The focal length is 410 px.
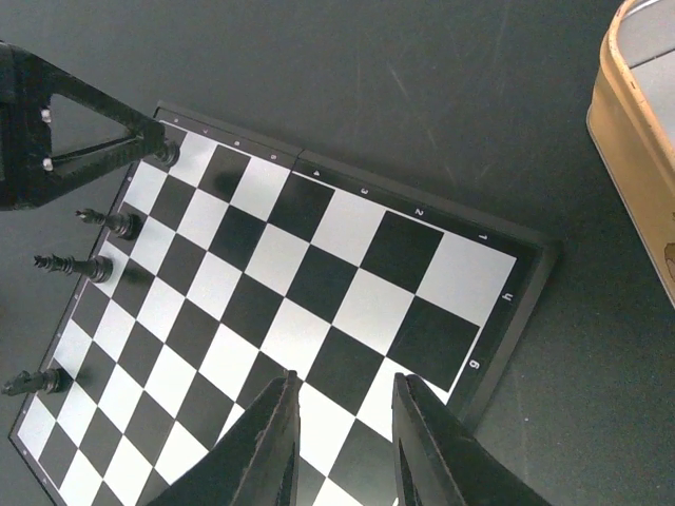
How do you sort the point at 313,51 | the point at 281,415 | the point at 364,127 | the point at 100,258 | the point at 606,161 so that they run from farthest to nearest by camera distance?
the point at 100,258 > the point at 313,51 > the point at 364,127 > the point at 606,161 > the point at 281,415

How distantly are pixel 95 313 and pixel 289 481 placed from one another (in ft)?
0.841

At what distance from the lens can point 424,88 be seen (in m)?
0.224

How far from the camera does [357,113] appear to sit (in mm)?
240

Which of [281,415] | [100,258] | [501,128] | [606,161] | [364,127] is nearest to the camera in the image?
[281,415]

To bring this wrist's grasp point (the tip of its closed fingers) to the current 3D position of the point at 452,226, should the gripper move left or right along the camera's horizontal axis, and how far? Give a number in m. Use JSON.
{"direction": "right", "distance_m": 0.051}

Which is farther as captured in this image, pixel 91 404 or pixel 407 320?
pixel 91 404

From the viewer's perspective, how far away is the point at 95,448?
0.262 m

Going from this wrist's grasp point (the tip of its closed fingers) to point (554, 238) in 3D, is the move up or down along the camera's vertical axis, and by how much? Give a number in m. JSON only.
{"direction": "up", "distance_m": 0.040}

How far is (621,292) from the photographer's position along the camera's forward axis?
6.57 inches

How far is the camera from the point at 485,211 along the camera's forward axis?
7.76 inches

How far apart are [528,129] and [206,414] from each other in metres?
0.223

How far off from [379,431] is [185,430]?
117mm

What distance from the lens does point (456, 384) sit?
0.570 ft

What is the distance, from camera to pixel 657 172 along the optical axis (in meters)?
0.133

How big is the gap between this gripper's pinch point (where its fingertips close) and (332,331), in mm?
108

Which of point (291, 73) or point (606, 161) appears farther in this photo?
point (291, 73)

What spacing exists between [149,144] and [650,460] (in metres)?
0.268

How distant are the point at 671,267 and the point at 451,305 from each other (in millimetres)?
81

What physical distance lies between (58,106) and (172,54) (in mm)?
151

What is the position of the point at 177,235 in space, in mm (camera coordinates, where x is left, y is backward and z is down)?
(100, -264, -12)

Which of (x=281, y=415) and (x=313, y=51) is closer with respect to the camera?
(x=281, y=415)

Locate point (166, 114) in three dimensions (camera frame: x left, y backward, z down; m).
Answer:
(0.119, -0.293, -0.100)

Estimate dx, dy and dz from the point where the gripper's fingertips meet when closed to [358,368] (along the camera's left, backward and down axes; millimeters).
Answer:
(-9, -98, 20)

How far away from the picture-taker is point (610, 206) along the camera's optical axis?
17.5 cm

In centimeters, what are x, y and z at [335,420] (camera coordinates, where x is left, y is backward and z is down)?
(-0.1, -19.4, 7.8)

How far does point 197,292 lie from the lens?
0.247m
